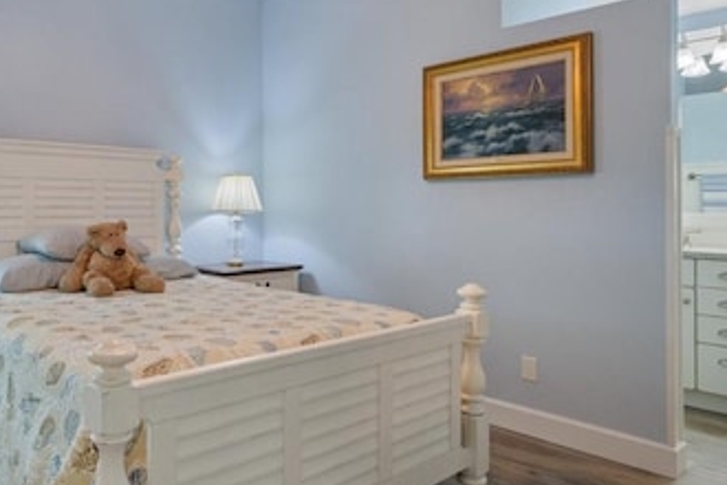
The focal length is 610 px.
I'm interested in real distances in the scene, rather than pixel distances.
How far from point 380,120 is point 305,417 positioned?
239 cm

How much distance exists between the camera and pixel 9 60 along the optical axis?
3016 mm

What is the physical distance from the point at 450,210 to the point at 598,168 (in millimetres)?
772

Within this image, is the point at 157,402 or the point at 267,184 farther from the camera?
the point at 267,184

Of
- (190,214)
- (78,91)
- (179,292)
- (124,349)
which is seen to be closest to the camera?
(124,349)

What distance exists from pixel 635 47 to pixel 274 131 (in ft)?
7.69

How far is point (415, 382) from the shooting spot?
7.34 ft

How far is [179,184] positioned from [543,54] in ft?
7.20

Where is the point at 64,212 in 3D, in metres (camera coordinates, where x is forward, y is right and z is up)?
(3.22, -1.71, 0.17)

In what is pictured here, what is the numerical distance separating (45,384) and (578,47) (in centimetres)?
273

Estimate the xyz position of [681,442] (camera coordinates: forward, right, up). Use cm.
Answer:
(307, 133, -86)

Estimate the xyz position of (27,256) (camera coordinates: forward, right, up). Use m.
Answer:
(2.75, -1.66, -0.08)

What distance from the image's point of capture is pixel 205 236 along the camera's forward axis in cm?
416

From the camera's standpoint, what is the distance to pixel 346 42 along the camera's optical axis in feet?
13.0

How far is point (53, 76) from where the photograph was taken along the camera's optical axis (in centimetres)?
322

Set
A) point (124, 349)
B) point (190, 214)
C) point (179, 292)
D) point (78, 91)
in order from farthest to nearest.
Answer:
point (190, 214), point (78, 91), point (179, 292), point (124, 349)

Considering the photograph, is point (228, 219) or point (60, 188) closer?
point (60, 188)

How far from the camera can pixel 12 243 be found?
2.99 meters

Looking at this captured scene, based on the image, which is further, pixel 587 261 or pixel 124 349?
pixel 587 261

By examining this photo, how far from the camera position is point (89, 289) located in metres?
2.59

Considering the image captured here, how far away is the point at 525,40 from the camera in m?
3.25

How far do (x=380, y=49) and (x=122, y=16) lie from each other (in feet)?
5.33

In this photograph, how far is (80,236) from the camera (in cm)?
287
